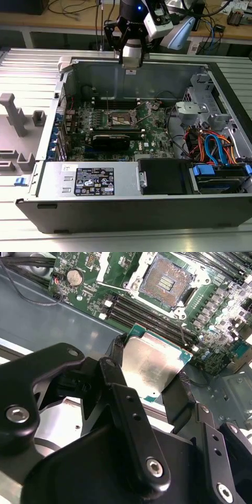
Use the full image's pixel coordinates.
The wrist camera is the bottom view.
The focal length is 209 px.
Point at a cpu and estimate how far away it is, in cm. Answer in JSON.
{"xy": [150, 368], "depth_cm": 15.1}
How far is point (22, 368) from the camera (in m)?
0.08
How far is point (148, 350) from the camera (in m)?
0.14
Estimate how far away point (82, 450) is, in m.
0.07
